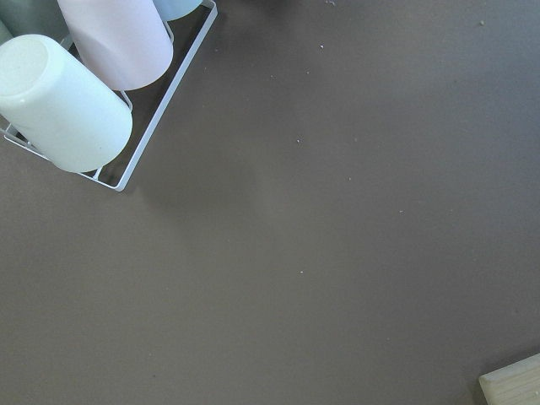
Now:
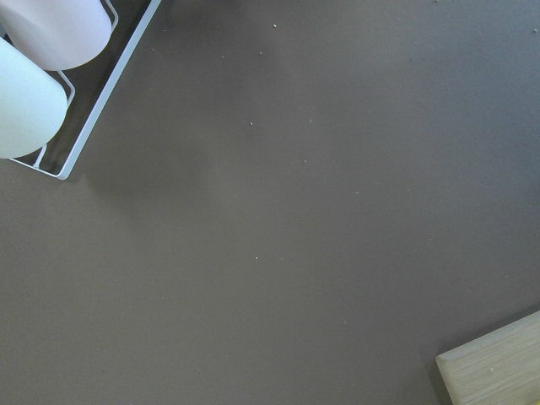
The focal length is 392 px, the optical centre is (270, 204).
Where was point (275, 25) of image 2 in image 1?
[322, 46]
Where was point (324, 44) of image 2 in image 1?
[370, 64]
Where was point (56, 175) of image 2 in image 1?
[114, 186]
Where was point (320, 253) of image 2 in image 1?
[363, 269]
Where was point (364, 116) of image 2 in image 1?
[409, 136]
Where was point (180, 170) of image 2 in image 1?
[230, 185]
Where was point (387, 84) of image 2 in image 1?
[432, 104]
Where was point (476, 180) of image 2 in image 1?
[521, 200]
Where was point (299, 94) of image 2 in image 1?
[345, 113]
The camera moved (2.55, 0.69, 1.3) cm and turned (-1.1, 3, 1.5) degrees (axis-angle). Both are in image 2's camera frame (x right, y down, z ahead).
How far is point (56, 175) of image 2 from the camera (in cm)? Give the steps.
Same point in image 1: (114, 186)
Lens distortion: small
With the camera's turn undone = (114, 186) rotated by (1.1, -3, -1.5) degrees = (89, 182)
Disparity in x = 89 - 56 = 33 px
Pixels from centre = 89 - 270 = -181 px
Depth = (focal length · move right - pixels from centre · move ahead) / disparity = (392 · 2.55 - (-181) · 1.3) / 33 = (999.6 - (-235.3)) / 33 = 1234.9 / 33 = 37.4 cm
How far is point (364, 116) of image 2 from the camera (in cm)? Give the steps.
Same point in image 1: (409, 136)
Lens distortion: small
With the camera's turn undone = (409, 136) rotated by (1.1, -3, -1.5) degrees = (385, 126)
Disparity in x = 385 - 364 = 21 px
Pixels from centre = 385 - 270 = 115 px
Depth = (focal length · move right - pixels from centre · move ahead) / disparity = (392 · 2.55 - 115 · 1.3) / 21 = (999.6 - 149.5) / 21 = 850.1 / 21 = 40.5 cm
